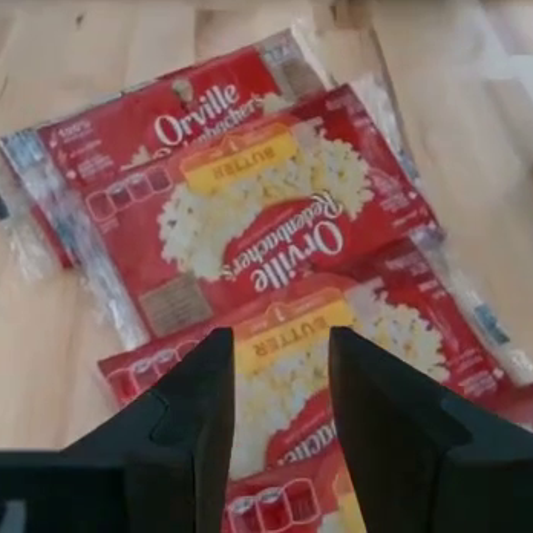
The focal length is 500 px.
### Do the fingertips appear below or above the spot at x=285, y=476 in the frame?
above

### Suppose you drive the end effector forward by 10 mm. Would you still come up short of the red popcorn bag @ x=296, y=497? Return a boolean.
true

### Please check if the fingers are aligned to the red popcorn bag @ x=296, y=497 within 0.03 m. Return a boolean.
false

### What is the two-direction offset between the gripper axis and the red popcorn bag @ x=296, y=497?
right by 9 mm, then down by 83 mm

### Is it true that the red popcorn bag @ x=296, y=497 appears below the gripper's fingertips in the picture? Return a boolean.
true

